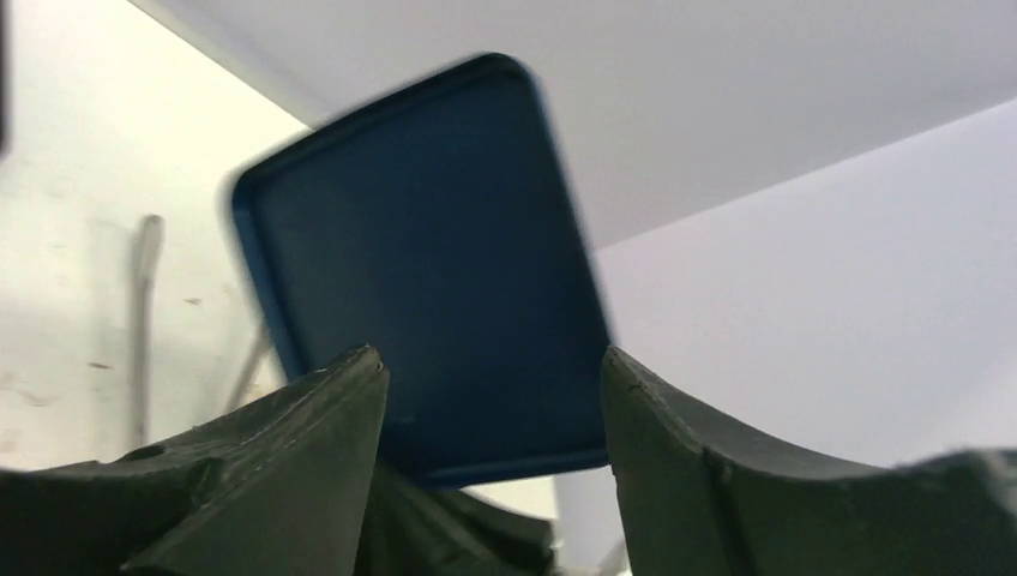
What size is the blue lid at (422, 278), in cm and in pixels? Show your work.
True size ≈ 19.0 cm
Edge pixels: (369, 105), (485, 481)
Size in the image = √((485 − 369)² + (481 − 105)²) = 393 px
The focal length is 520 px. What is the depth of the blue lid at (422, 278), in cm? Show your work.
Depth = focal length × true size / size in the image = 520 × 19.0 / 393 = 25.1 cm
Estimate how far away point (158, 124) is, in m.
0.478
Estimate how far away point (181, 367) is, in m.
0.426
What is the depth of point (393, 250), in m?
0.252
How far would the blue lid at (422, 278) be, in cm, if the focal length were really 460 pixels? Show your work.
Depth = focal length × true size / size in the image = 460 × 19.0 / 393 = 22.2 cm
